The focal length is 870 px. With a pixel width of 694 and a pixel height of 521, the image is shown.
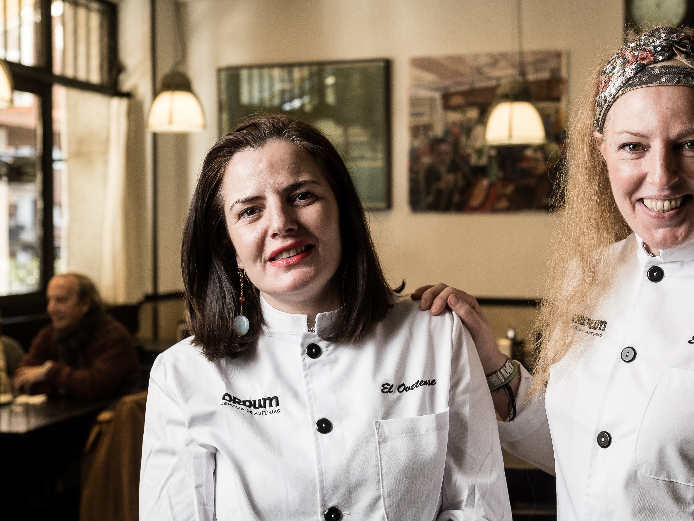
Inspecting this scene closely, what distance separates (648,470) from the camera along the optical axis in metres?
1.23

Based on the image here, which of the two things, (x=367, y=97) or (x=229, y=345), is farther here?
(x=367, y=97)

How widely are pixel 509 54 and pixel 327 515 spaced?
17.5 feet

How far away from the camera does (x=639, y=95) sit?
1263 mm

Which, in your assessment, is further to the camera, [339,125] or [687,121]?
[339,125]

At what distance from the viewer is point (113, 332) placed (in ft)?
14.2

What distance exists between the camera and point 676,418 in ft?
4.00

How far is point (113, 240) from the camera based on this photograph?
6.71 meters

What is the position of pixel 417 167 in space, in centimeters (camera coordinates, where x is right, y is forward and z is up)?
(53, 654, 70)

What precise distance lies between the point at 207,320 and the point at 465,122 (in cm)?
504

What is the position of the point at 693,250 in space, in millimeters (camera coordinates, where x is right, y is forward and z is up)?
(526, 1293, 15)

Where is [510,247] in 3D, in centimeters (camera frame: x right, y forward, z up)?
(121, 637, 9)

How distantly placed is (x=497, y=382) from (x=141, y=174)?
5745 millimetres

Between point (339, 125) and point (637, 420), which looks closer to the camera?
point (637, 420)

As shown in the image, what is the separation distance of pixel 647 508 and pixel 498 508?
11.3 inches

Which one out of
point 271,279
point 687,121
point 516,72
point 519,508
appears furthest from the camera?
point 516,72

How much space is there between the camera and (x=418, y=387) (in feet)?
4.80

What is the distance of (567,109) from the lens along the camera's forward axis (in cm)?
616

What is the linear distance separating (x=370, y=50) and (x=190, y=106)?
1.64 m

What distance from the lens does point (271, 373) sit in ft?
4.96

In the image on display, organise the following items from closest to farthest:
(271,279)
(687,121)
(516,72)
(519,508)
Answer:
1. (687,121)
2. (271,279)
3. (519,508)
4. (516,72)

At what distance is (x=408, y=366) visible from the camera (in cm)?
149

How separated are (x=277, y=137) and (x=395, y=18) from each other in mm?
5357
